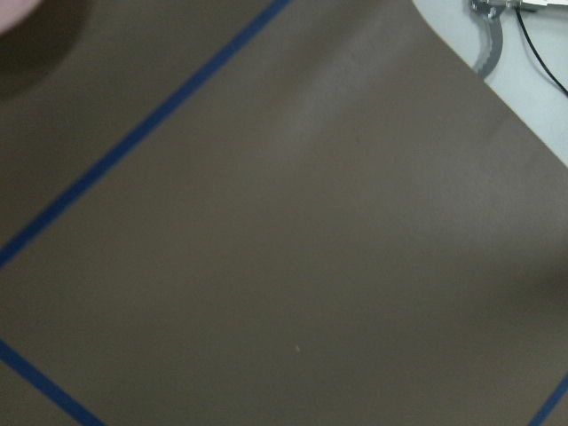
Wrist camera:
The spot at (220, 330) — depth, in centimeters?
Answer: About 30.0 centimeters.
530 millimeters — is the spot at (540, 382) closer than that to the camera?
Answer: Yep.
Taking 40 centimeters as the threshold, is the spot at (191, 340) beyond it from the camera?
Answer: Nope.
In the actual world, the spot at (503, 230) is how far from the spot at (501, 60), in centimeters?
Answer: About 21.3 centimeters.
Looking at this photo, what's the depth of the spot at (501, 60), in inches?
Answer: About 17.5 inches.
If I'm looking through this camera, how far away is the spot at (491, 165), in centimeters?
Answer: About 34.4 centimeters.
